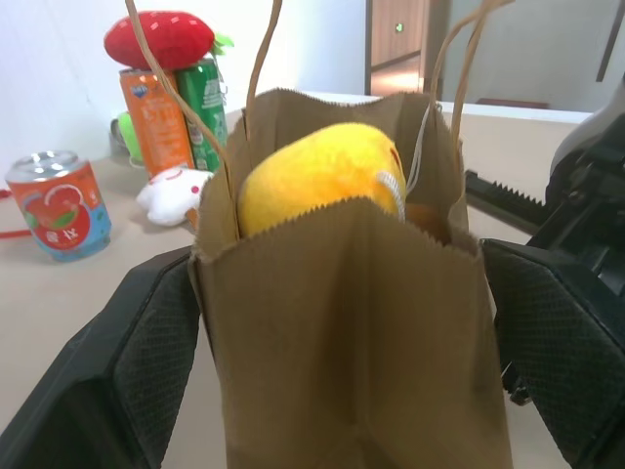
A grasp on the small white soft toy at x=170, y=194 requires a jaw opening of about 7.4 centimetres.
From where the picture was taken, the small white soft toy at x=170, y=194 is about 37.7 centimetres away.
